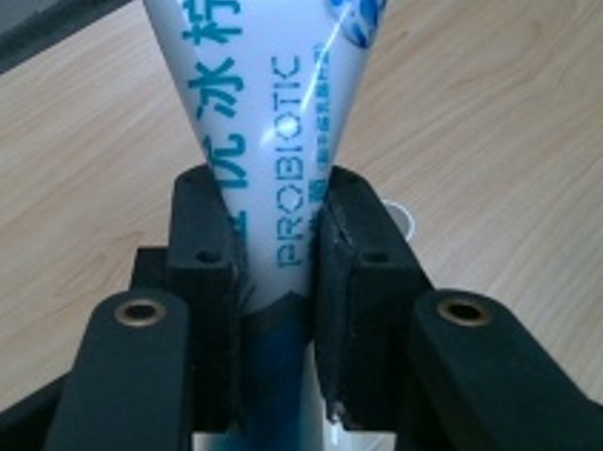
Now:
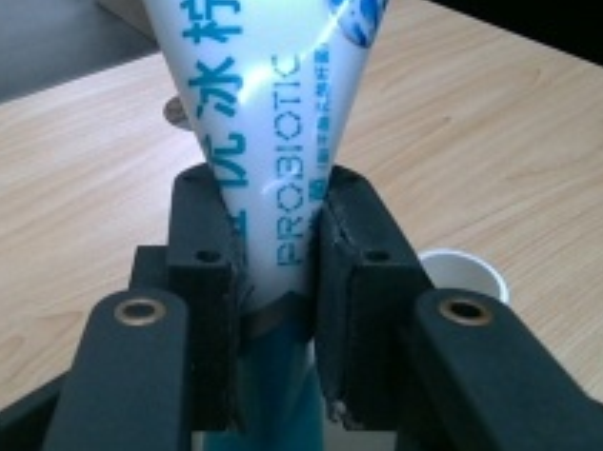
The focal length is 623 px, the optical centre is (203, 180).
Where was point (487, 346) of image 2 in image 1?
on the gripper
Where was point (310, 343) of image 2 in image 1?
moved
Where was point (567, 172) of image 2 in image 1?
[496, 76]
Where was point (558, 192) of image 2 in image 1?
[488, 95]
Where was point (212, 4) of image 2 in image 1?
moved
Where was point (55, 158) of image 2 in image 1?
[89, 105]
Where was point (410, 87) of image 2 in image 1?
hidden
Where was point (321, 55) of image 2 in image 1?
moved
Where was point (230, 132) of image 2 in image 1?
moved
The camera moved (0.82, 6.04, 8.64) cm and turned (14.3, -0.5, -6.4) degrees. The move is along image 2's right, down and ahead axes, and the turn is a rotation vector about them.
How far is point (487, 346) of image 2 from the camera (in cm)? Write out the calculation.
In image 1: it moves with the camera, so can't triangulate
Depth ≈ 6.6 cm
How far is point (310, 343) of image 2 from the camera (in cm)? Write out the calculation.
In image 1: it moved, so can't triangulate
Depth ≈ 9.7 cm
